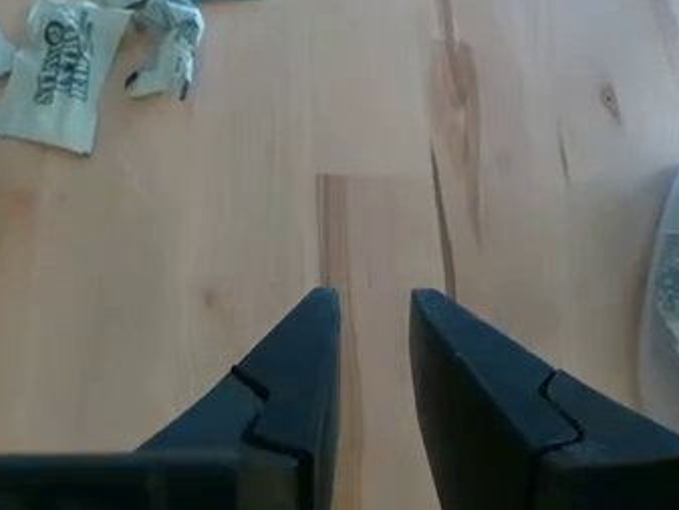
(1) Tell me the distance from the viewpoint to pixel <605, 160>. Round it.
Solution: Approximately 26 centimeters
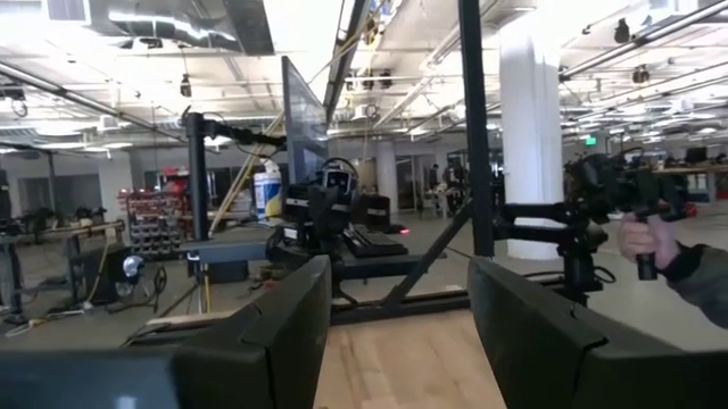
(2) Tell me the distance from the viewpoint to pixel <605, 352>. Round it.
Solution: Approximately 6 centimeters
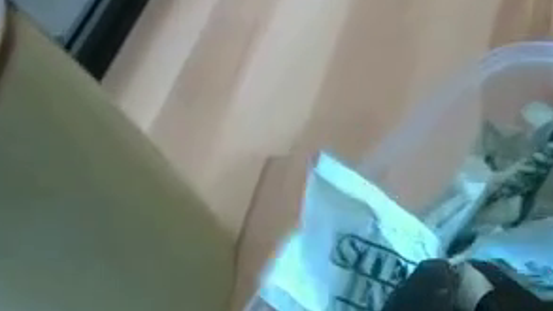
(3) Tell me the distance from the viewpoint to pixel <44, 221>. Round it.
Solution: Approximately 16 centimeters
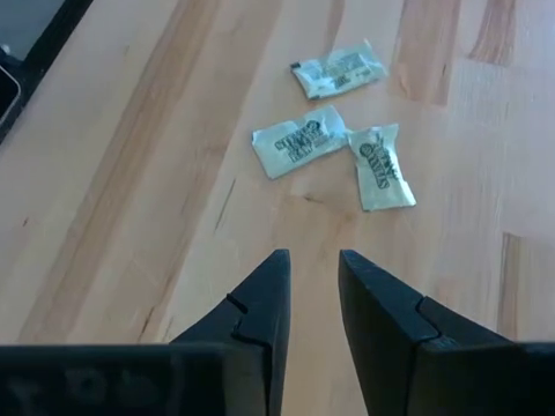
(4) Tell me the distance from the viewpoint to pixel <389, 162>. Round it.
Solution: Approximately 23 centimeters
